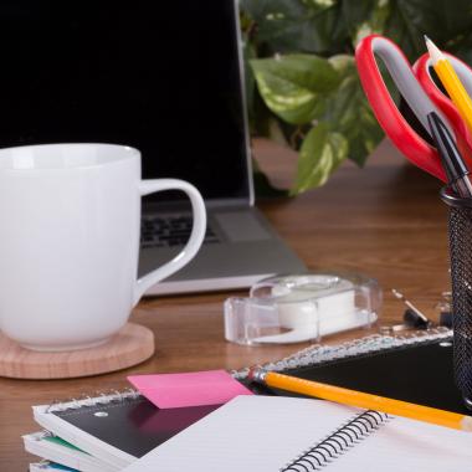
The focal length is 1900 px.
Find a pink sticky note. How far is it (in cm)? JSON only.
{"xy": [189, 388], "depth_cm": 93.4}
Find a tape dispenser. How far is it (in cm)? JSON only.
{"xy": [302, 308], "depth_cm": 108.5}
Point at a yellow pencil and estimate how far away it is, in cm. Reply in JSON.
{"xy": [369, 401], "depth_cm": 87.2}
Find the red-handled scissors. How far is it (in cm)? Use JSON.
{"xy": [420, 107], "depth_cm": 94.0}
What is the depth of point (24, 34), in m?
1.346
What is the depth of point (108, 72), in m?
1.370
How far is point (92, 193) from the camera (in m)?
1.014
